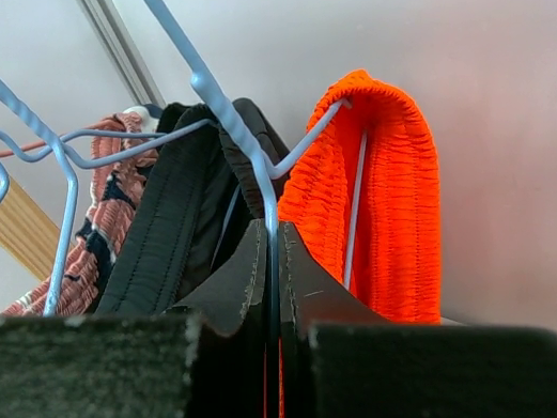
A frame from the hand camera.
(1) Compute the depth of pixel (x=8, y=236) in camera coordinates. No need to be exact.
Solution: 39 centimetres.
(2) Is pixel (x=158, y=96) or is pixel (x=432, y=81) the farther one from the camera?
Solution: Pixel (x=158, y=96).
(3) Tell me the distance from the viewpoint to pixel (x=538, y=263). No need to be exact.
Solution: 42 centimetres.
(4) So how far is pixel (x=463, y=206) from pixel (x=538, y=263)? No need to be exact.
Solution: 9 centimetres.
